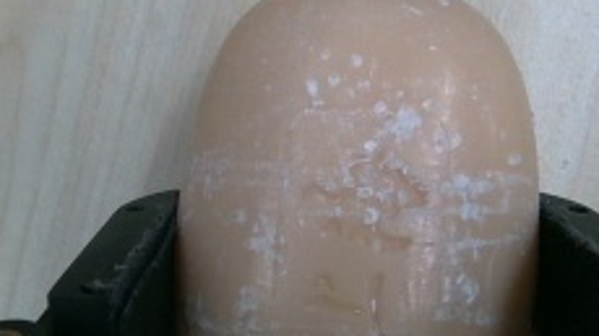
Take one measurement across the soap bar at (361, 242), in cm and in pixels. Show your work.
Actual size ≈ 5.2 cm
Endpoints: (178, 239), (535, 246)
Size in the image = √((535 − 178)² + (246 − 239)²) = 357 px
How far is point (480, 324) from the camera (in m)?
0.077
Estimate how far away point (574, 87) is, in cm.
12.8
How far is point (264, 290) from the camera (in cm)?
7.5
